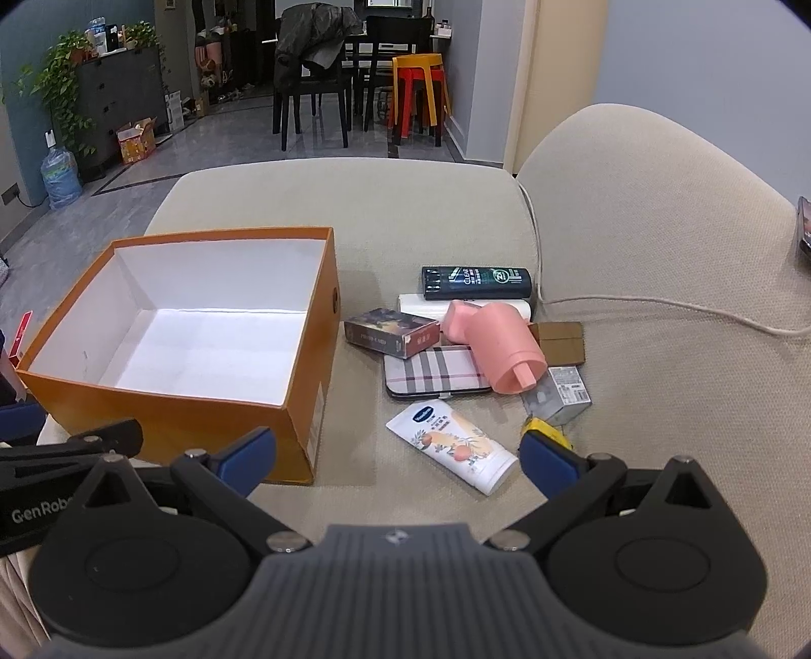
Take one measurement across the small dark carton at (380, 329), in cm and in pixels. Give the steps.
True span ~ 9.8 cm
Endpoints: (344, 321), (435, 343)
Span in the image = sqrt((435 - 344)**2 + (343 - 321)**2) = 94 px
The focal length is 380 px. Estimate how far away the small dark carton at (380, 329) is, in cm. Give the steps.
Depth = focal length * true span / span in the image = 380 * 9.8 / 94 = 39.6 cm
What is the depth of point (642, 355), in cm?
29.8
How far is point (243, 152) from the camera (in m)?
2.012
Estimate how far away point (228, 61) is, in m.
3.340
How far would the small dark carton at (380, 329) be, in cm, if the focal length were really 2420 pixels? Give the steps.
Depth = focal length * true span / span in the image = 2420 * 9.8 / 94 = 252.3 cm
